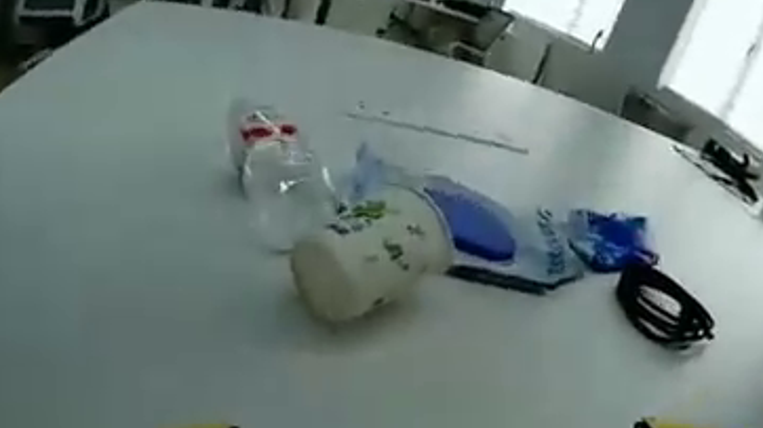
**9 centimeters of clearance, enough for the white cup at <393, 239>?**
yes

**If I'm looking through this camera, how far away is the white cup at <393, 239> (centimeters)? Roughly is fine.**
I'd say 25 centimeters.

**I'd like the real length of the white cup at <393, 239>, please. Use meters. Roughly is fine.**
Best guess, 0.10 meters.

